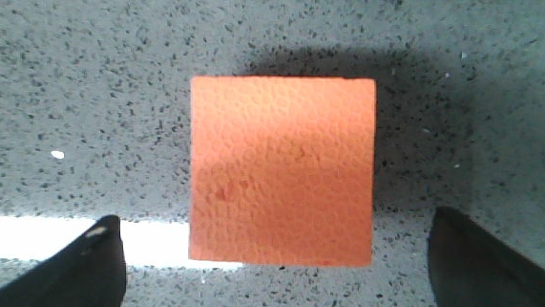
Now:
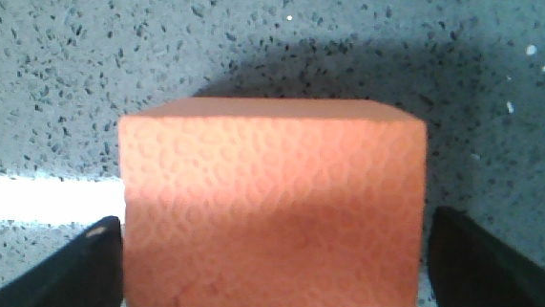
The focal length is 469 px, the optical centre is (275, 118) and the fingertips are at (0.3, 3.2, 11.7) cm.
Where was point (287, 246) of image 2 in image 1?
[291, 157]
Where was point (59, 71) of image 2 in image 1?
[130, 69]
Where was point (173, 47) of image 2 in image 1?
[211, 52]
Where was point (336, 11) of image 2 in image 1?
[325, 28]
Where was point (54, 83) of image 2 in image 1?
[126, 77]
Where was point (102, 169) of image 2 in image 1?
[157, 139]
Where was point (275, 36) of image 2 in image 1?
[283, 45]
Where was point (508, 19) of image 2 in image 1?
[445, 34]
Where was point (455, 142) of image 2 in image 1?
[411, 120]
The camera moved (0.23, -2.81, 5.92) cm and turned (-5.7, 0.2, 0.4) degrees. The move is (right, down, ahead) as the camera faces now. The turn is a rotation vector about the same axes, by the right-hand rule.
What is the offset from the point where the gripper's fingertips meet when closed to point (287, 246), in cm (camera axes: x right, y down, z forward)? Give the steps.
In image 1: (291, 157)
Lens distortion: small
Without the rotation = (291, 157) rotated by (5.7, -0.2, -0.4) degrees = (289, 110)
Disparity in y = 110 - 246 = -136 px
Pixels from centre = 110 - 118 = -8 px
Depth = (focal length · move down - pixels from centre · move ahead) / disparity = (469 · (-2.81) - (-8) · 5.92) / (-136) = (-1317.89 - (-47.36)) / (-136) = -1270.53 / (-136) = 9.3 cm
Right of the camera = (x - centre x) · depth / focal length = (287 - 275) · 9.3 / 469 = 0.2 cm
Down from the camera = (y - centre y) · depth / focal length = (246 - 118) · 9.3 / 469 = 2.5 cm
Offset = (right, down, depth) - fingertips = (0.2, 2.5, 9.3) - (0.3, 3.2, 11.7) = (-0.1, -0.7, -2.4) cm
If I closed now, would that point be between the fingertips? maybe
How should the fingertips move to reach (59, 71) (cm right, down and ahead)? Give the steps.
In image 1: (130, 69)
Lens distortion: small
Without the rotation = (130, 69) rotated by (5.7, -0.2, -0.4) degrees = (125, 22)
Disparity in x = 125 - 59 = 66 px
Pixels from centre = 125 - 275 = -150 px
Depth = (focal length · move right - pixels from centre · move ahead) / disparity = (469 · 0.23 - (-150) · 5.92) / 66 = (107.87 - (-888)) / 66 = 995.87 / 66 = 15.1 cm
Right of the camera = (x - centre x) · depth / focal length = (59 - 275) · 15.1 / 469 = -7.0 cm
Down from the camera = (y - centre y) · depth / focal length = (71 - 118) · 15.1 / 469 = -1.5 cm
Offset = (right, down, depth) - fingertips = (-7.0, -1.5, 15.1) - (0.3, 3.2, 11.7) = (-7.3, -4.7, 3.4) cm
If I closed now, would that point be between the fingertips? no
